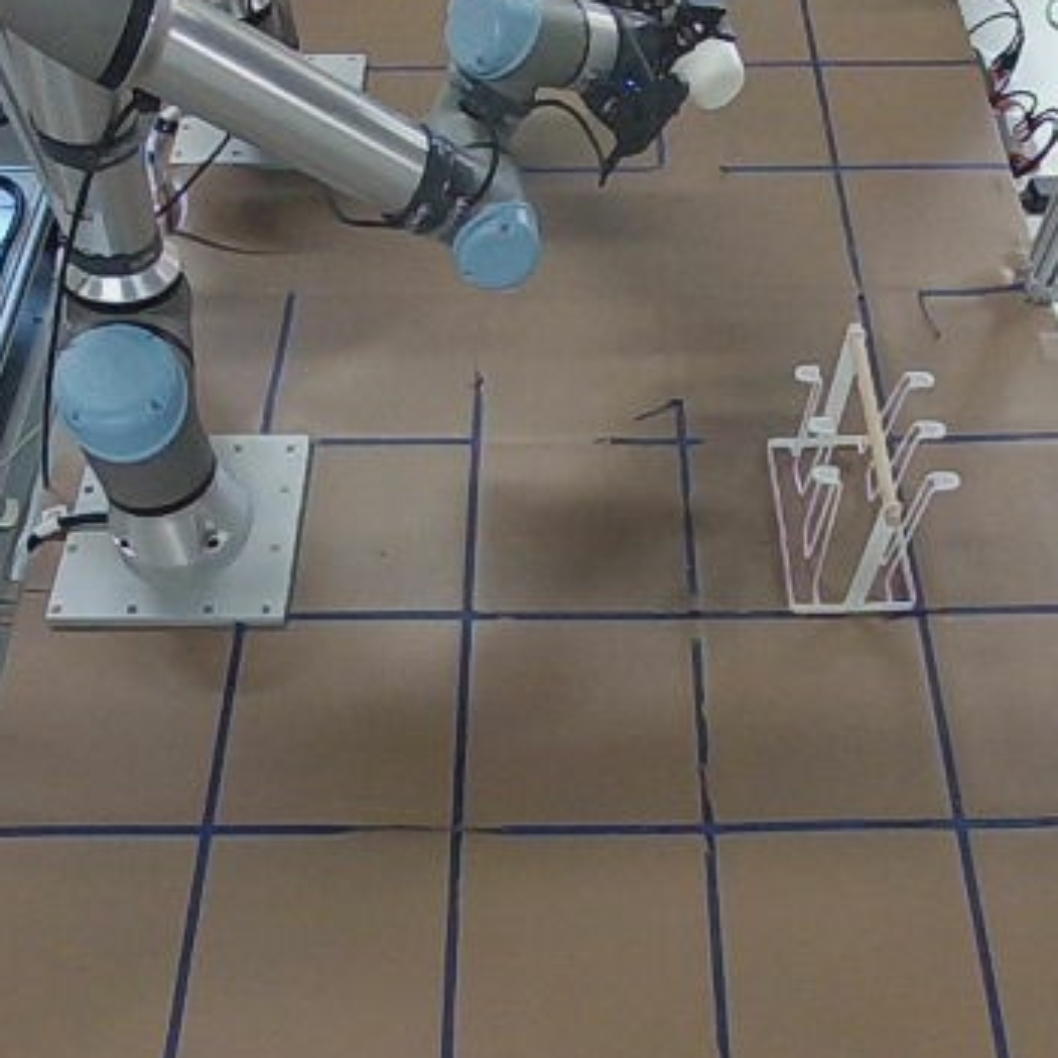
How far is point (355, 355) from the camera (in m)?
1.364
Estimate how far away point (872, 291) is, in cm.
141.2
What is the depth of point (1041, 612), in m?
1.177
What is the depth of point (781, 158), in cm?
155.4
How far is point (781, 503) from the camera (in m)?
1.247
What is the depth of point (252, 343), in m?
1.381
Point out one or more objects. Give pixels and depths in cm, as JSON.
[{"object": "white wire cup rack", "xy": [841, 554], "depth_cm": 120.2}]
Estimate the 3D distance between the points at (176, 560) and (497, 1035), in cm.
59.6
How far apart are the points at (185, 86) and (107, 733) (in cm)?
60.7
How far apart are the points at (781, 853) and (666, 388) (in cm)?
59.5
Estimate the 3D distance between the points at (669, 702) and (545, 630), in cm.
15.4
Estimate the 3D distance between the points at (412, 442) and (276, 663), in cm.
31.9
